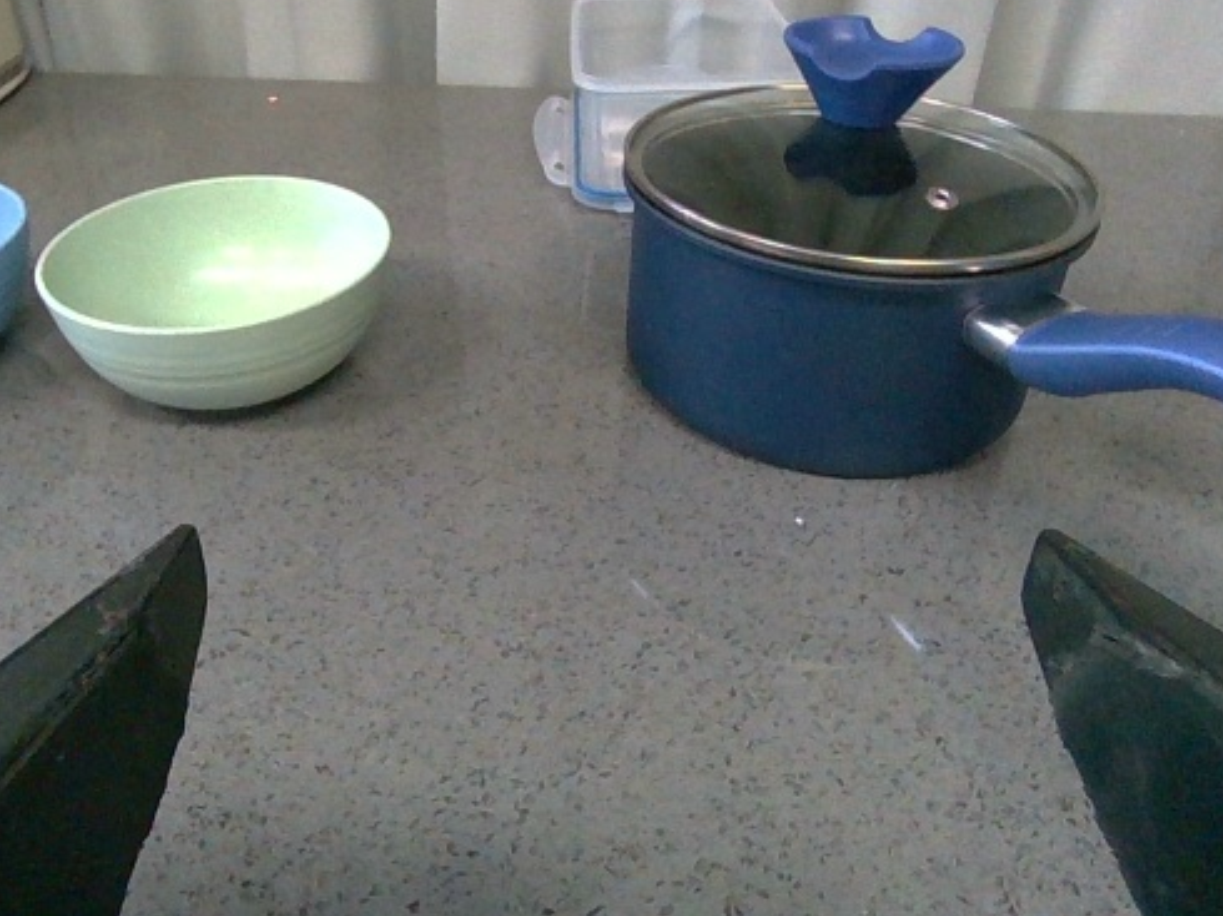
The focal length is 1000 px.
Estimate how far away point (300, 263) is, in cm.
44.6
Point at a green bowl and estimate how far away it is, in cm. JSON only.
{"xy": [218, 293], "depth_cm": 44.2}
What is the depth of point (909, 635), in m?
0.289
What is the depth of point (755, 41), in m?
0.694
